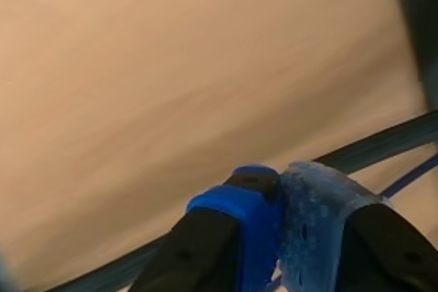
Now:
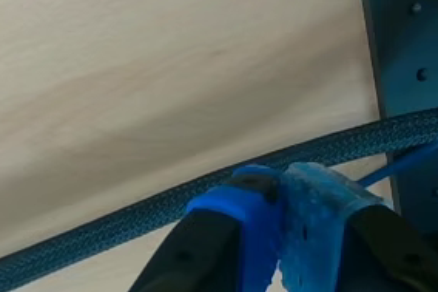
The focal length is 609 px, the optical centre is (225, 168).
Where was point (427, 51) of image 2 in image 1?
out of view
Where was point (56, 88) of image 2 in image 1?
[147, 114]
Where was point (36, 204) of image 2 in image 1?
[136, 214]
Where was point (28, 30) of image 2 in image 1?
[121, 67]
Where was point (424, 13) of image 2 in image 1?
out of view
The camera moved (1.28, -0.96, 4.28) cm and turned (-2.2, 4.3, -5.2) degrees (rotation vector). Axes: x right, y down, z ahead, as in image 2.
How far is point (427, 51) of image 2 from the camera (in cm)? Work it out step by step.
Match in image 1: out of view, so can't triangulate
Depth by eye ≈ 27.4 cm
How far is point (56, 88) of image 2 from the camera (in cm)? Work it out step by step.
Match in image 1: (147, 114)
Lens distortion: small
With the camera's turn undone = (147, 114) rotated by (2.2, -4.3, 5.2) degrees = (106, 80)
Disparity in x = 106 - 56 = 50 px
Pixels from centre = 106 - 225 = -119 px
Depth = (focal length × move right - pixels from centre × move ahead) / disparity = (609 × 1.28 - (-119) × 4.28) / 50 = (779.52 - (-509.32)) / 50 = 1288.84 / 50 = 25.8 cm
